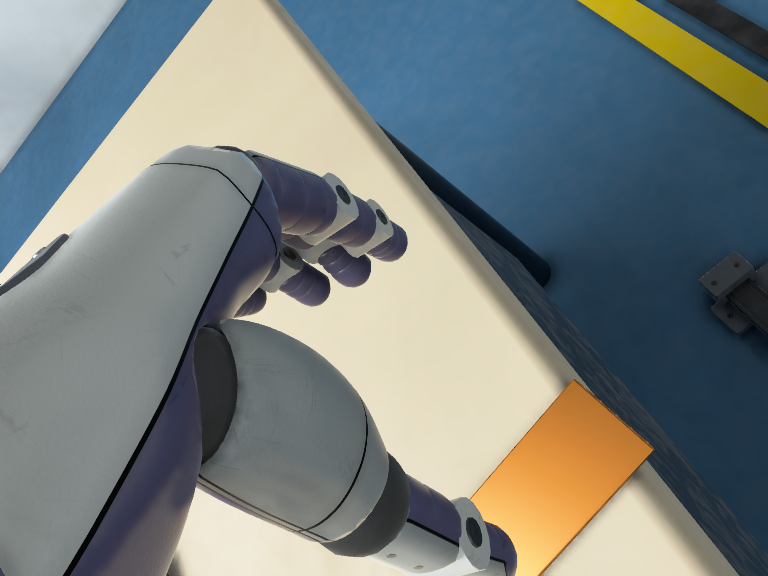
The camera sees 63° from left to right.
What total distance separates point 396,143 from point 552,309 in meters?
0.35

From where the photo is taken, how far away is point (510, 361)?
34.1cm

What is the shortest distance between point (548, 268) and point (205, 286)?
1.17m

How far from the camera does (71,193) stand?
727mm

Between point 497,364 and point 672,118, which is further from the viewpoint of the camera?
point 672,118

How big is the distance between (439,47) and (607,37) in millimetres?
438

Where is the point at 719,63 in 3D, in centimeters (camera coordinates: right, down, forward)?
(61.0, -40.8, 114.1)

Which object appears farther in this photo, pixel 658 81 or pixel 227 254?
pixel 658 81

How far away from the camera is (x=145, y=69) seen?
8.317 ft

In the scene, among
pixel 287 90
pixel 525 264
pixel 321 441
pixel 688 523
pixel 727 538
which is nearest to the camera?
pixel 321 441

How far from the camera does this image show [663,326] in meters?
1.07

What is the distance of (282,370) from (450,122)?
4.785 feet

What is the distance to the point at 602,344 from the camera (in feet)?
3.69

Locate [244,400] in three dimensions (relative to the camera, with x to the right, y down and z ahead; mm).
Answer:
(-21, 17, 96)

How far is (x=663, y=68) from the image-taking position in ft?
3.97

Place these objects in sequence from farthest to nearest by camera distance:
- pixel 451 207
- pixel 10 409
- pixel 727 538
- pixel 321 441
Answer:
pixel 451 207 → pixel 727 538 → pixel 321 441 → pixel 10 409

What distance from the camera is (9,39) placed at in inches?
108.68

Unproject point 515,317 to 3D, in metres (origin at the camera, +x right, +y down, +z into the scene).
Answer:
(0.074, 0.017, 0.352)

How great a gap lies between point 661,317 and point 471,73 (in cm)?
75.1

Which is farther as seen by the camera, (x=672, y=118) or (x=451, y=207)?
(x=672, y=118)

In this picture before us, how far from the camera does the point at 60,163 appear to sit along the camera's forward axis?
108.47 inches

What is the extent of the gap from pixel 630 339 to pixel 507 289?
794 millimetres

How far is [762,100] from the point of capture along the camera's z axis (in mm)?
1077
